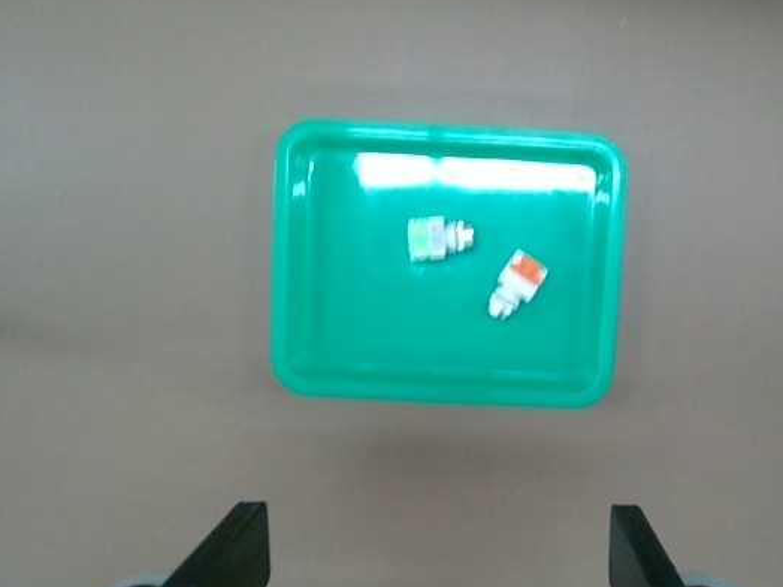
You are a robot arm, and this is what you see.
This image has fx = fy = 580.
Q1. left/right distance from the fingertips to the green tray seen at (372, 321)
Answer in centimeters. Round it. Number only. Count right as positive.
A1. -10

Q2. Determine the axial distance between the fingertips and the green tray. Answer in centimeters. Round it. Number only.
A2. 42

